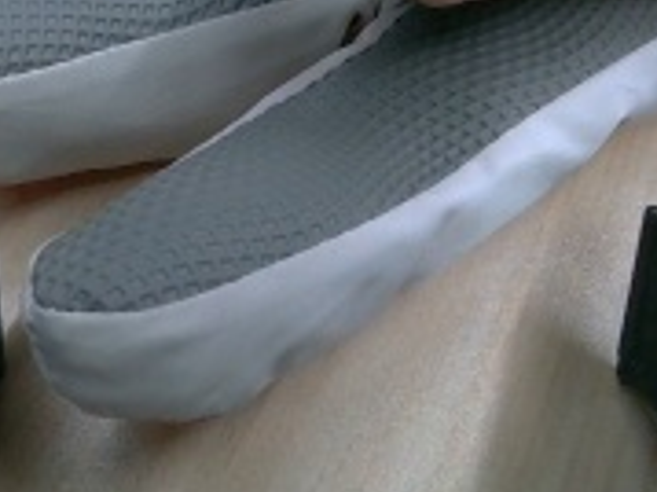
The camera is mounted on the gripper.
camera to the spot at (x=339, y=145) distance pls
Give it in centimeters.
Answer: It's about 9.2 centimeters away.
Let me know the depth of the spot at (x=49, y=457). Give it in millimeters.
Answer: About 96 millimeters.
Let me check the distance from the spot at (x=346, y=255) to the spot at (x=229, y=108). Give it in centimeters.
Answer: approx 2.8 centimeters
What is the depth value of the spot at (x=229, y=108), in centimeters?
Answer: I'd estimate 10.2 centimeters.
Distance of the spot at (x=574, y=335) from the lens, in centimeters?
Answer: It's about 11.0 centimeters away.
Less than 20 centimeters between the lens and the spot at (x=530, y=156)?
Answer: yes
